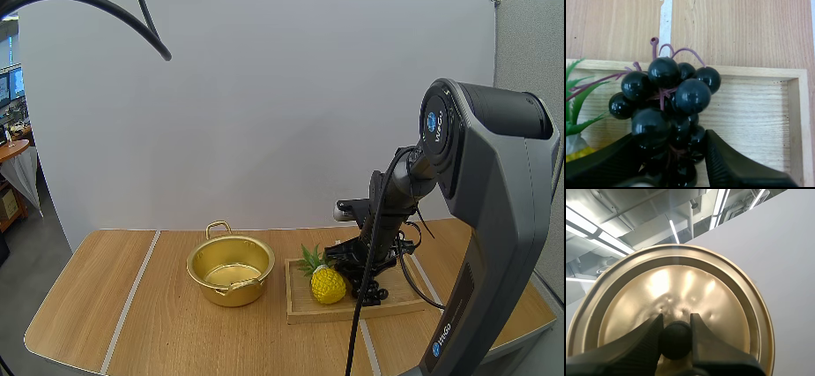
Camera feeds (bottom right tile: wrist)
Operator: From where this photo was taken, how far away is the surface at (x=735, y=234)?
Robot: 0.375 m
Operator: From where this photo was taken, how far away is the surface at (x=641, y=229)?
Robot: 2.950 m
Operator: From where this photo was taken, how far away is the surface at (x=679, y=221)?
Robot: 3.361 m
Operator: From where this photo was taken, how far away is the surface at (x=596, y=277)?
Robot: 3.619 m
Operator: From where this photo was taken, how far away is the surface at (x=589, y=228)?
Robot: 1.672 m
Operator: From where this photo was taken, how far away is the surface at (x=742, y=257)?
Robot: 0.372 m
